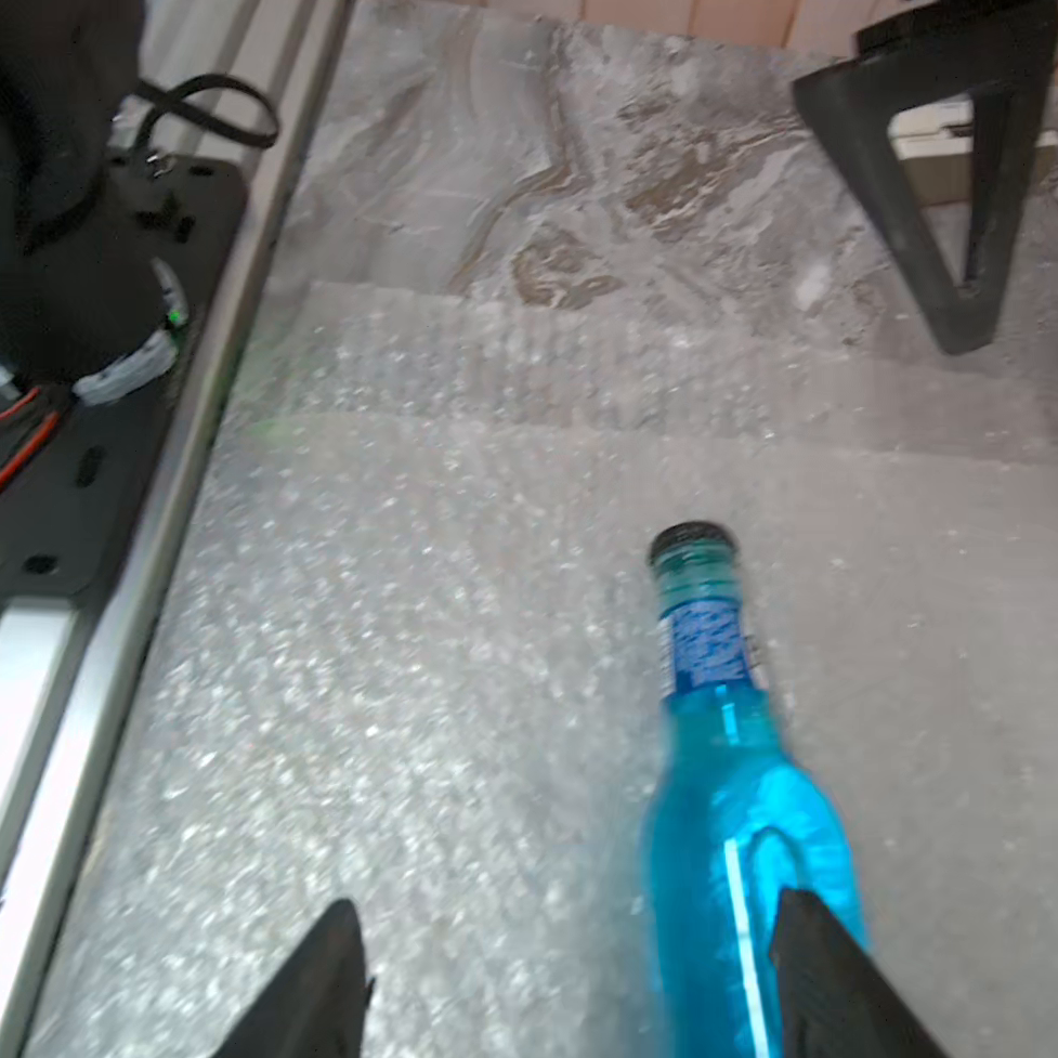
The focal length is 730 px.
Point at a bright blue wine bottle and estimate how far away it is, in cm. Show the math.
Pixel: (741, 833)
Opposite edges: (645, 863), (846, 841)
Span in pixels = √((846 - 645)² + (863 - 841)²) = 202 px
Real span ≈ 5.0 cm
Depth = focal length · real span / span in pixels = 730 · 5.0 / 202 = 18.1 cm
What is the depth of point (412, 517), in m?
0.255
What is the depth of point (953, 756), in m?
0.234
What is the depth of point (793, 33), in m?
0.451
